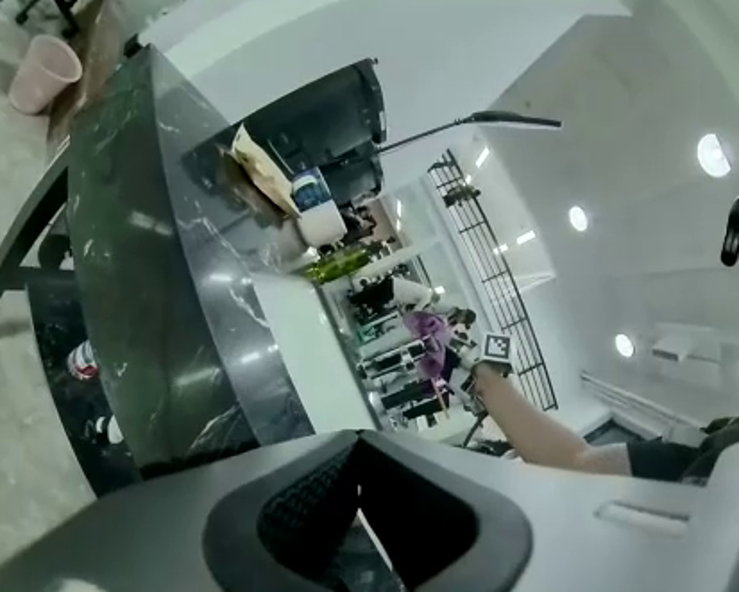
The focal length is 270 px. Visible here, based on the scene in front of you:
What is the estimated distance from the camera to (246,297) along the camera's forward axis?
0.230 meters

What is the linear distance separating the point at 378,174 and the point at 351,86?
3.395 feet

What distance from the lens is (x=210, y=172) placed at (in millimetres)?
247

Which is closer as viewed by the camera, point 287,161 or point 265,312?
point 265,312

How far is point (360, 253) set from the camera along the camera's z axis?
0.586m

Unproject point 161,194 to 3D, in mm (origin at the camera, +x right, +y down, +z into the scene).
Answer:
(-156, -78, 166)

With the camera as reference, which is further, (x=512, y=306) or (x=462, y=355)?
(x=512, y=306)

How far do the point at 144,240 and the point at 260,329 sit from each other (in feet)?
0.401

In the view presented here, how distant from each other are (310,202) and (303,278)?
0.672 feet

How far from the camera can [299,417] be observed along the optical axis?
0.230 metres

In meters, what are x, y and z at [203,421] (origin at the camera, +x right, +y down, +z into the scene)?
(-0.116, 0.088, 0.160)

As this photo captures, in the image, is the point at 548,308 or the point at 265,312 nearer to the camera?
the point at 265,312

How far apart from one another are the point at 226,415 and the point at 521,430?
1.627ft

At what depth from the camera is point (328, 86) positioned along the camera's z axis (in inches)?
37.74

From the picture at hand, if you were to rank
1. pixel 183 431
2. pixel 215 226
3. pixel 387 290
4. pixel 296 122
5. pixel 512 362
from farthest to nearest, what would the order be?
pixel 387 290, pixel 296 122, pixel 512 362, pixel 215 226, pixel 183 431

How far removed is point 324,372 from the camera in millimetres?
384

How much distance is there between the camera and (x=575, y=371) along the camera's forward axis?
18.591ft

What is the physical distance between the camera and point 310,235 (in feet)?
1.858

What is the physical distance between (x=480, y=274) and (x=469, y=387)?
5810 mm

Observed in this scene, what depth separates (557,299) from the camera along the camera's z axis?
565.9 cm

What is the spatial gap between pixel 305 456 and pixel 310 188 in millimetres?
573

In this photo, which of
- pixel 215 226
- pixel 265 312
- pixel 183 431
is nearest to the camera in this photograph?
pixel 183 431

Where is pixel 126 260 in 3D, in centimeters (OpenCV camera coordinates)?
(-18.7, -2.8, 16.3)
